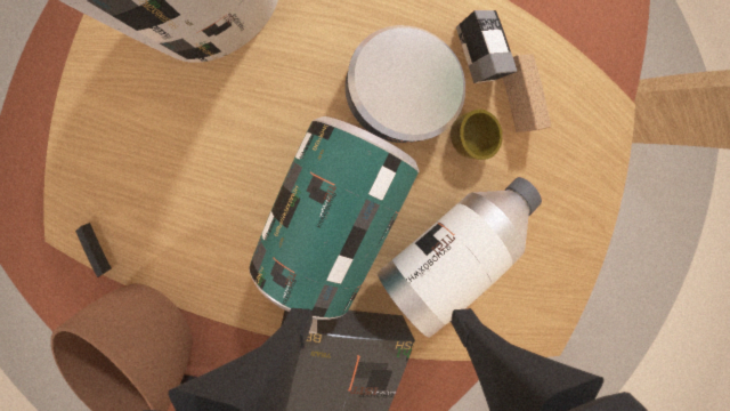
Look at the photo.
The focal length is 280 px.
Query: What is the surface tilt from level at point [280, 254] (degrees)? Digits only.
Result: 34
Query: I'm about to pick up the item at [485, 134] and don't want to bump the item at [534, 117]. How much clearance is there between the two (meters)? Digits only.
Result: 0.029
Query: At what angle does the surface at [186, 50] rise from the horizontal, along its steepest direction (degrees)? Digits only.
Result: 86
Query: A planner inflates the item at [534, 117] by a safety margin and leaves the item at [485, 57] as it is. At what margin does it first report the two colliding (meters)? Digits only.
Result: 0.011
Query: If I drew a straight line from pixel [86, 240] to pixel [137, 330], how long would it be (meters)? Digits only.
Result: 0.114
